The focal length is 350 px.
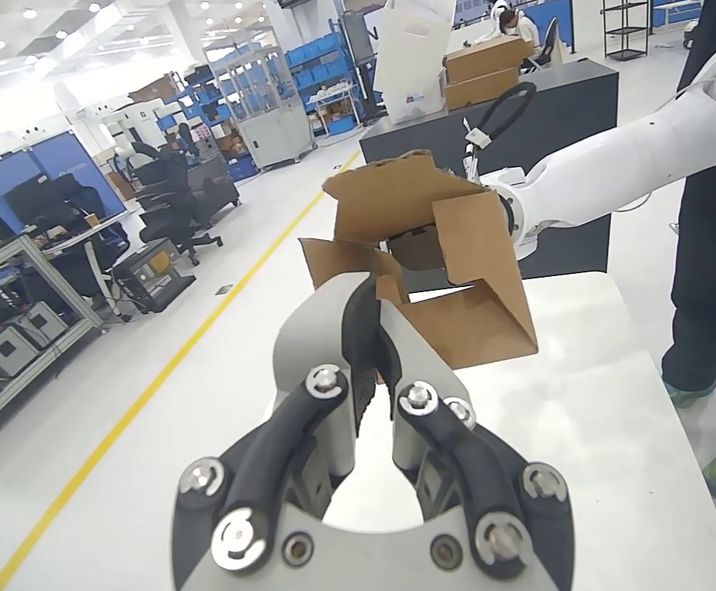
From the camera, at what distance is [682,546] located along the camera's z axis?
280 millimetres

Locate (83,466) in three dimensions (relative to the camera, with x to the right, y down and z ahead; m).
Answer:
(-1.337, 0.824, 1.644)

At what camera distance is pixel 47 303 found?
269.6 cm

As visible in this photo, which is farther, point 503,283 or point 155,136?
point 155,136

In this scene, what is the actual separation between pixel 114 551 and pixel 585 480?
1.615 metres

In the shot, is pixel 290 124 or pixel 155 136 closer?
pixel 155 136

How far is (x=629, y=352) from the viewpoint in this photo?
1.508 feet

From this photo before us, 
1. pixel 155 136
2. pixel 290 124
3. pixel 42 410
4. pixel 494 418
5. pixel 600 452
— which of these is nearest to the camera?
pixel 600 452

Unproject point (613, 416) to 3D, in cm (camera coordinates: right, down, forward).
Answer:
(31.3, 14.7, 40.1)

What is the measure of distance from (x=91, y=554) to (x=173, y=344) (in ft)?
4.183

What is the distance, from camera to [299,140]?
6079 mm

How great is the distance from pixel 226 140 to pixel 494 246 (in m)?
7.039

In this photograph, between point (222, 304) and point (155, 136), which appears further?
point (155, 136)

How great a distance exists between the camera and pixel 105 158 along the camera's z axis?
6275 millimetres

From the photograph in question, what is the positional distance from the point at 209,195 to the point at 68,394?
8.916 feet

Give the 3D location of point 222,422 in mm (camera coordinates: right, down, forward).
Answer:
(-616, 576, 1585)

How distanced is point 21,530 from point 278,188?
4271mm

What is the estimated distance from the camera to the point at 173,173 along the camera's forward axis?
12.402 feet

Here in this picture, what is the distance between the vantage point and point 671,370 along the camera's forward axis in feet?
3.166

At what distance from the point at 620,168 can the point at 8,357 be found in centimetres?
324.9

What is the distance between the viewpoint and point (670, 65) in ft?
12.703

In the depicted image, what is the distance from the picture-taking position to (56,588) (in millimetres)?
1161

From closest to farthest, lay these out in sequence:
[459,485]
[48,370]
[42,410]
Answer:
1. [459,485]
2. [42,410]
3. [48,370]
